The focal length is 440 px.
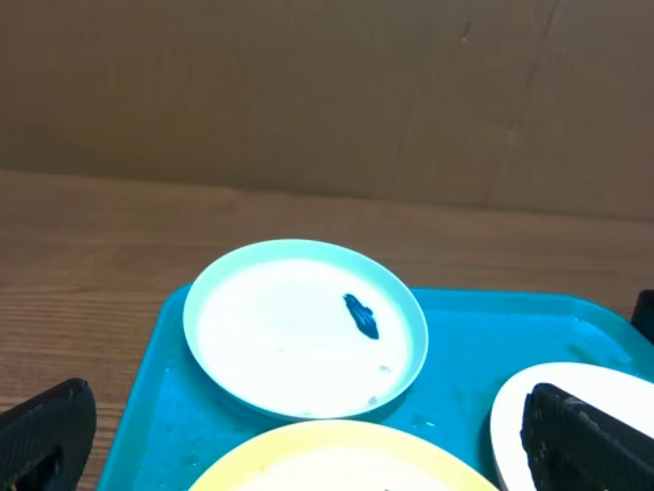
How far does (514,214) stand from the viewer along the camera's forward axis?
2.097 ft

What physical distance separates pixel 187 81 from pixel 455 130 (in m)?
0.351

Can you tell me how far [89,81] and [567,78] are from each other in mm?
606

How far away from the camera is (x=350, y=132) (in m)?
0.582

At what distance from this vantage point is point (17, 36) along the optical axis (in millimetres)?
528

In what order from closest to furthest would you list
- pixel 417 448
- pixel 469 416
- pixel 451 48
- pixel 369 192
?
pixel 417 448 → pixel 469 416 → pixel 451 48 → pixel 369 192

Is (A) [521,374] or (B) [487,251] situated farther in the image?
(B) [487,251]

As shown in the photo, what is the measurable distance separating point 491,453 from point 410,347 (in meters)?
0.089

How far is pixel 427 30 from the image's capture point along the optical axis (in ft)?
1.703

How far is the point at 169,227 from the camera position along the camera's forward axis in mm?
490

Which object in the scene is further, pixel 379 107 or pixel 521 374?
pixel 379 107

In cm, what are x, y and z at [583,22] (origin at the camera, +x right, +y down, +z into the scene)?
(30.2, -26.2, 52.8)

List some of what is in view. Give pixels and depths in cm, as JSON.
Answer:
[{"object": "yellow-green plate", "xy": [335, 465], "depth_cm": 25.4}, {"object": "pale blue plate", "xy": [305, 328], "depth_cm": 35.2}]

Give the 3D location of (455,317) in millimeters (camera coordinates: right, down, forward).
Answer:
(117, 65, 407)

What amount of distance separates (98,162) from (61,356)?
383 mm

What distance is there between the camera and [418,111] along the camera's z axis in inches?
22.44

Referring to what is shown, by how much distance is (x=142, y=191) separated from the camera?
56.2 centimetres

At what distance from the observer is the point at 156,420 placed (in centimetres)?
27.1
